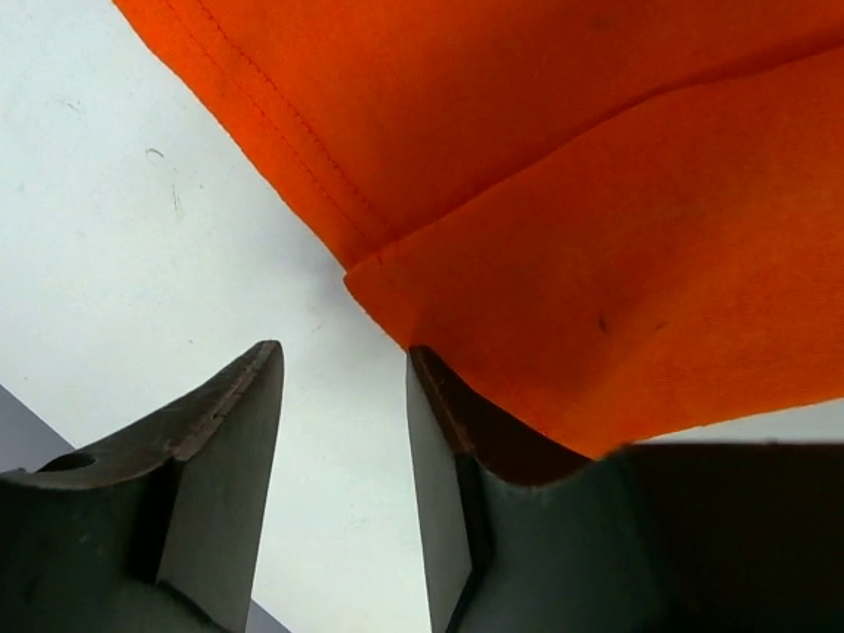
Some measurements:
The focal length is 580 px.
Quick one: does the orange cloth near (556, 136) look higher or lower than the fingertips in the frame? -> Higher.
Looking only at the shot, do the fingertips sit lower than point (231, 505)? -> No.
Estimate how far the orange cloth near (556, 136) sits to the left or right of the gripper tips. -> 4.4 cm to the right.
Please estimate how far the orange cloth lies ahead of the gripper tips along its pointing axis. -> 1.6 cm.
